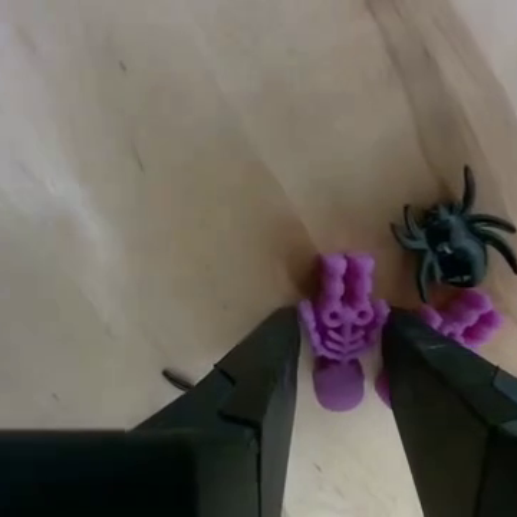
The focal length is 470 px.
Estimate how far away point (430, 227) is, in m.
0.11
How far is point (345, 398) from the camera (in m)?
0.11
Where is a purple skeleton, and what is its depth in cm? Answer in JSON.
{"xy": [342, 329], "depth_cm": 10.2}
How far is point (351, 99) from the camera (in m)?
0.10
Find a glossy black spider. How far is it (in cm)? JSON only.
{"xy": [453, 246], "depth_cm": 10.7}
